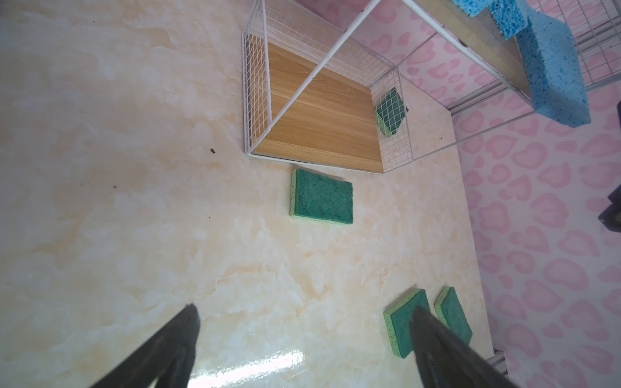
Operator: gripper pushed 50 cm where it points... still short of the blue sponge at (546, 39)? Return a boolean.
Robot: false
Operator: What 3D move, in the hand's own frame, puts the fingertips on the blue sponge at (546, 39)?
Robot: 25.5 cm to the right / 12.0 cm up / 20.9 cm forward
